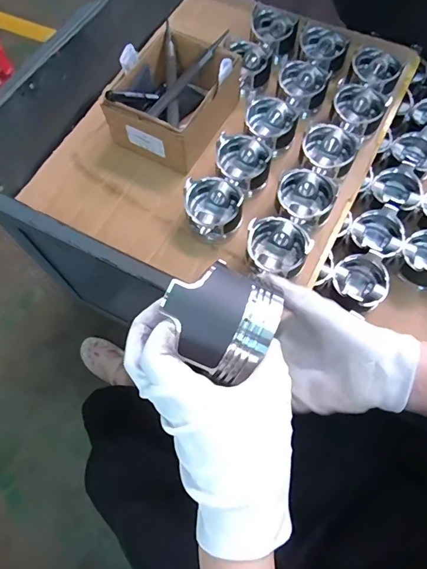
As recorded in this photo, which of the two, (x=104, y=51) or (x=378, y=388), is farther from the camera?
(x=104, y=51)

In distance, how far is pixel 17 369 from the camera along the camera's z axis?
3.688 ft

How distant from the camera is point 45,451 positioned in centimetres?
104.8

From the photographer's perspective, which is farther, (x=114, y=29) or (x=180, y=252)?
(x=114, y=29)

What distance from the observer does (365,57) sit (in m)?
0.718

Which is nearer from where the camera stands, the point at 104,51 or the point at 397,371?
the point at 397,371

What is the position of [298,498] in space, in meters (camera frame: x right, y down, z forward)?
(0.078, 0.198, 0.366)

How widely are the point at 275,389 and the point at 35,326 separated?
1.081 m

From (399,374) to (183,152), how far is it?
46.2 cm

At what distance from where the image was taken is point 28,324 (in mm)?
1175

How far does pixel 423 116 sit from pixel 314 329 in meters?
0.675

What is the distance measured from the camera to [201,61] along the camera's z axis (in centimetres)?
65.4

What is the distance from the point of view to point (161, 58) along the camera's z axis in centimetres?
68.1

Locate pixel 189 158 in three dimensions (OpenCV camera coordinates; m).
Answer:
(-0.040, -0.205, 0.641)

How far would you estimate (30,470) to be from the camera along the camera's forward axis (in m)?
1.029

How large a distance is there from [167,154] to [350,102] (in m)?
0.337

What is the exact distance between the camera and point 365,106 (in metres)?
0.684

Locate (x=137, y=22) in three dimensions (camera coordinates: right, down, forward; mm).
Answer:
(-144, -496, 747)

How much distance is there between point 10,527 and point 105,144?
3.173 feet

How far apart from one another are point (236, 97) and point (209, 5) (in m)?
0.316

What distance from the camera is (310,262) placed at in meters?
0.595

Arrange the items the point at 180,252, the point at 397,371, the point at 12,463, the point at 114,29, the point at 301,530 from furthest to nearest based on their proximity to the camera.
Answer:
the point at 12,463
the point at 114,29
the point at 180,252
the point at 301,530
the point at 397,371

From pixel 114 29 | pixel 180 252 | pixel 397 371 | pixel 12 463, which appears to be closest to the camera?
pixel 397 371
